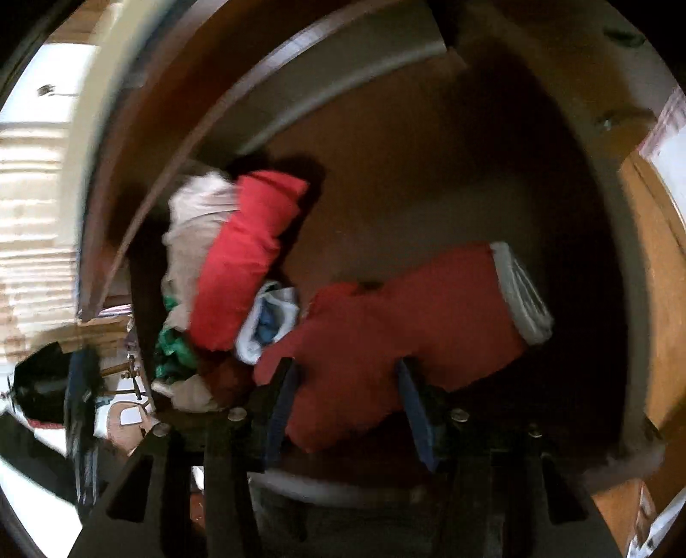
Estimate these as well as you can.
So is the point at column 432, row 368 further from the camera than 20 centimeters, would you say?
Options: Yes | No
No
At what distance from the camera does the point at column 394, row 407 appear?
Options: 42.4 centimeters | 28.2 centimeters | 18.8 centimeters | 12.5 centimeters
12.5 centimeters
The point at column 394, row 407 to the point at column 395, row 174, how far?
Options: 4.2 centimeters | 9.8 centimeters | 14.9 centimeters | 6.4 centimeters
14.9 centimeters
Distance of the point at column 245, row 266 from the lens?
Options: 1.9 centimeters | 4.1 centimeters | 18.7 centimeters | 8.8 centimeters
18.7 centimeters
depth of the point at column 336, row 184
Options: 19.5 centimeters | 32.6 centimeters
19.5 centimeters
